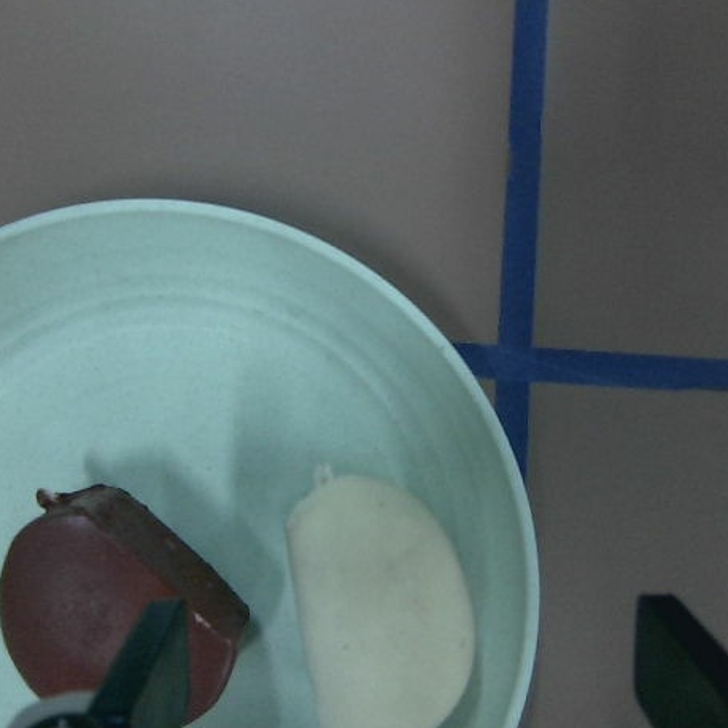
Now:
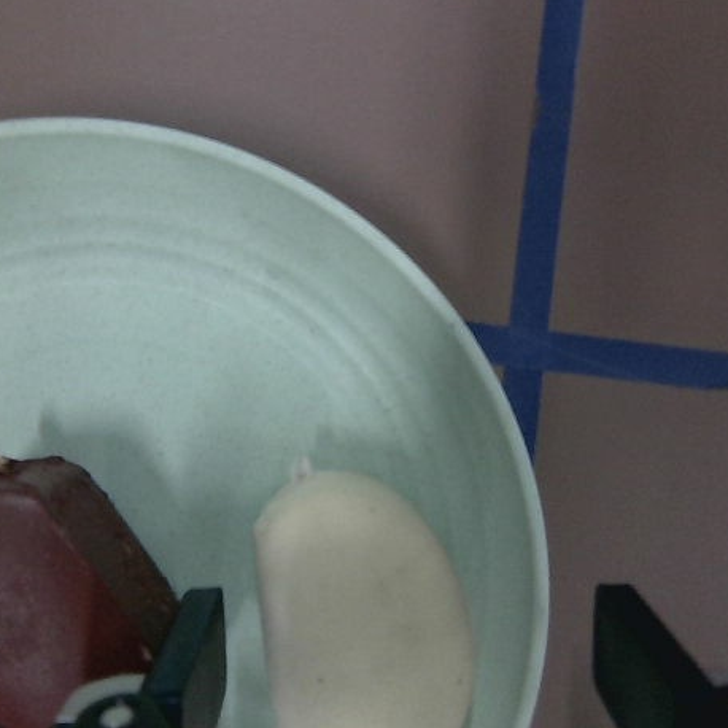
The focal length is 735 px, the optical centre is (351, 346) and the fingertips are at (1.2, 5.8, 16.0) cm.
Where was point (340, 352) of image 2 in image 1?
[354, 375]
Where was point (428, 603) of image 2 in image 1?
[434, 579]
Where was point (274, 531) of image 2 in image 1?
[301, 527]
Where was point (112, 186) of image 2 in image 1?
[158, 250]
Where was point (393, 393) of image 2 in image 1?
[400, 407]
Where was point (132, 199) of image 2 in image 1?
[175, 259]
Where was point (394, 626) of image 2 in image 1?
[404, 600]
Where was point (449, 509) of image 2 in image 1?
[453, 503]
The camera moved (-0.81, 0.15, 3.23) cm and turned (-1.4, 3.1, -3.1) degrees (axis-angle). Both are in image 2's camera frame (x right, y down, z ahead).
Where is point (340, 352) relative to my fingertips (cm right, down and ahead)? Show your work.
Same point in image 1: (354, 375)
Lens distortion: small
With the camera's turn undone = (354, 375) rotated by (1.4, -3.1, 3.1) degrees = (313, 356)
Parallax in x = 313 - 340 = -27 px
Pixels from centre = 313 - 351 = -38 px
Depth = (focal length * move right - pixels from centre * move ahead) / parallax = (735 * (-0.81) - (-38) * 3.23) / (-27) = (-595.35 - (-122.74)) / (-27) = -472.61 / (-27) = 17.5 cm
Right of the camera = (x - centre x) * depth / focal length = (340 - 351) * 17.5 / 735 = -0.3 cm
Down from the camera = (y - centre y) * depth / focal length = (352 - 346) * 17.5 / 735 = 0.1 cm
Offset = (right, down, depth) - fingertips = (-0.3, 0.1, 17.5) - (1.2, 5.8, 16.0) = (-1.5, -5.7, 1.5) cm
Would closing now pinch that exact spot? no
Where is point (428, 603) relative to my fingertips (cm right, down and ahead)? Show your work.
Same point in image 1: (434, 579)
Lens distortion: small
With the camera's turn undone = (434, 579) rotated by (1.4, -3.1, 3.1) degrees = (381, 561)
Parallax in x = 381 - 428 = -47 px
Pixels from centre = 381 - 351 = 30 px
Depth = (focal length * move right - pixels from centre * move ahead) / parallax = (735 * (-0.81) - 30 * 3.23) / (-47) = (-595.35 - 96.9) / (-47) = -692.25 / (-47) = 14.7 cm
Right of the camera = (x - centre x) * depth / focal length = (428 - 351) * 14.7 / 735 = 1.5 cm
Down from the camera = (y - centre y) * depth / focal length = (603 - 346) * 14.7 / 735 = 5.1 cm
Offset = (right, down, depth) - fingertips = (1.5, 5.1, 14.7) - (1.2, 5.8, 16.0) = (0.3, -0.7, -1.3) cm
Would closing now pinch that exact spot? yes
